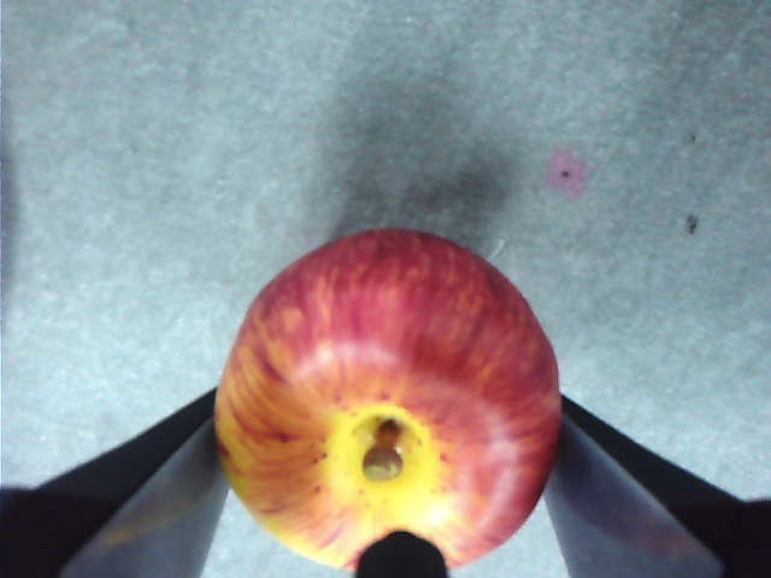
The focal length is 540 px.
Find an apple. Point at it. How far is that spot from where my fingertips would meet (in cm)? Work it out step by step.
Where the fingertips would meet: at (394, 392), depth ≈ 13.4 cm
Apple: at (389, 391), depth ≈ 8.8 cm
Forward = object depth − fingertip depth = 8.8 − 13.4 = -4.6 cm
Right of the fingertips ≈ -0.1 cm
Down from the fingertips ≈ -0.9 cm
Total distance = √(forward² + right² + down²) = √((-4.6)² + (-0.1)² + (-0.9)²) = 4.7 cm
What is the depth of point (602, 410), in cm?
16.3
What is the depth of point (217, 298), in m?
0.160
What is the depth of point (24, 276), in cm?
16.1
